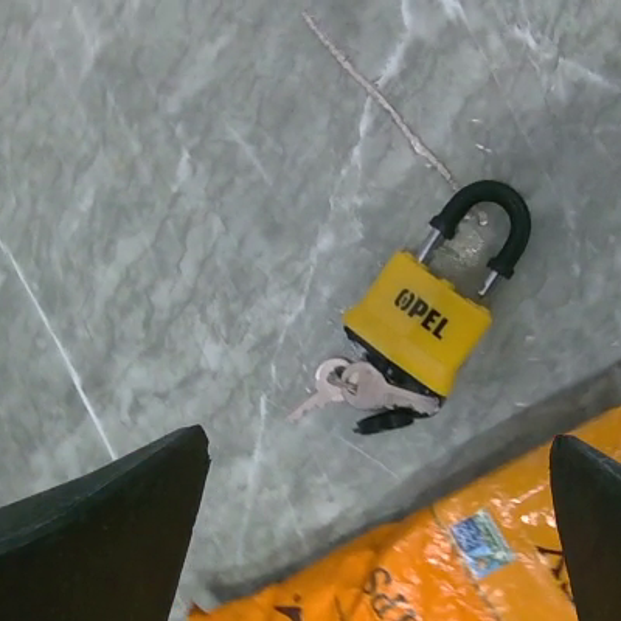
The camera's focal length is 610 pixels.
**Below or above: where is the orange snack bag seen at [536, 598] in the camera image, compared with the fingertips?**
below

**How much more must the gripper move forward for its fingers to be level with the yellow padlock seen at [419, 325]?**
7.4 centimetres

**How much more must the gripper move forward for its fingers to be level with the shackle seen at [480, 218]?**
11.5 centimetres

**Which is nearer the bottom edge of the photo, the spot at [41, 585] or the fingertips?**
the spot at [41, 585]

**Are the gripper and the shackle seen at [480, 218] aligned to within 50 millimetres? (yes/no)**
yes

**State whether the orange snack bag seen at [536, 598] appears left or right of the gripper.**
right

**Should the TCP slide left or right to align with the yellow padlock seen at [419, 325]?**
right

